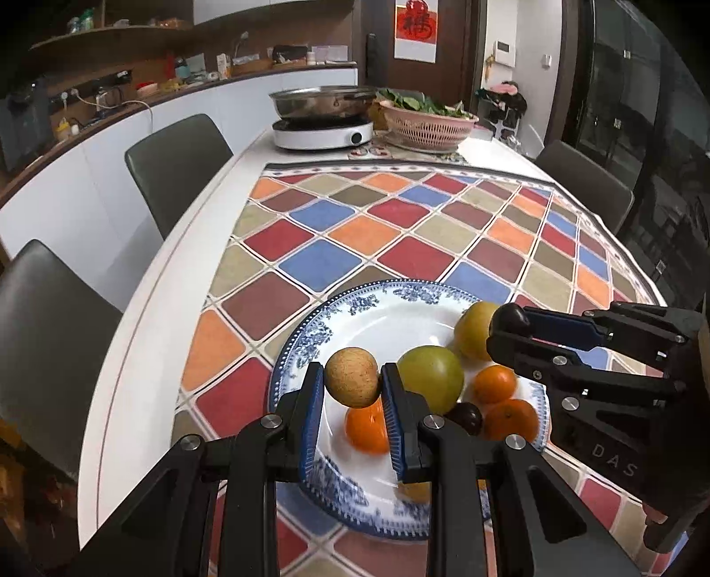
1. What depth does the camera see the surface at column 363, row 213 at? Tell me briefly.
Somewhere near 14.3 in.
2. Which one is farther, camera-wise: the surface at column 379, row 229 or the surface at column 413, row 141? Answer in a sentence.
The farther one is the surface at column 413, row 141.
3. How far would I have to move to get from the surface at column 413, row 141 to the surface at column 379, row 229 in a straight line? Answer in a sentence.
It's about 14.4 in.
